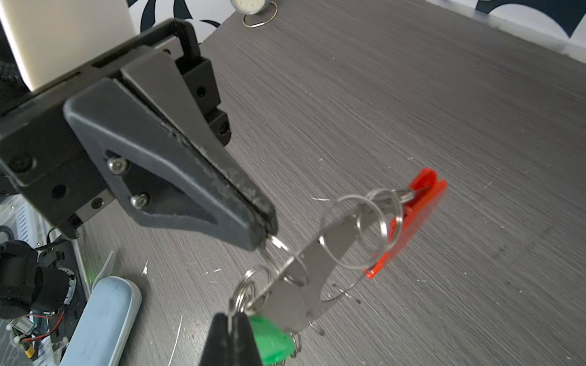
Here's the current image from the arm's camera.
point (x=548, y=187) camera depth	39 centimeters
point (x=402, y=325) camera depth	37 centimeters
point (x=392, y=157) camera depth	44 centimeters
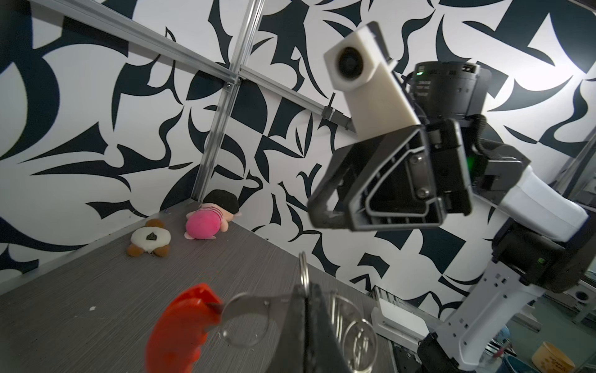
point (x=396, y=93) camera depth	15 centimeters
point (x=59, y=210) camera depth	38 centimeters
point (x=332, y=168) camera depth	15 centimeters
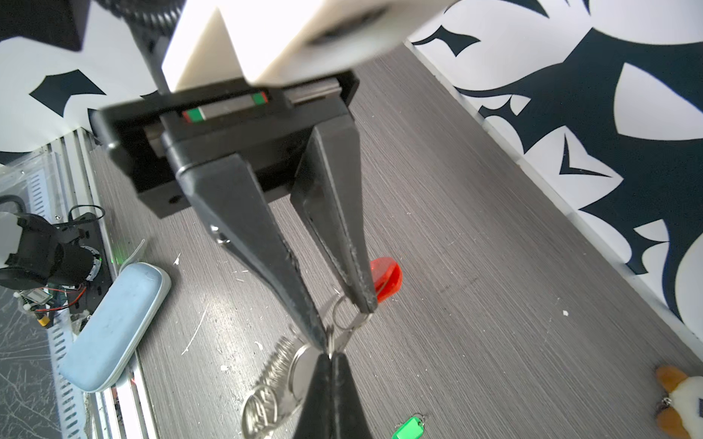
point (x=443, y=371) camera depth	37 centimeters
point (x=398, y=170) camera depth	48 centimeters
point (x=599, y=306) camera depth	40 centimeters
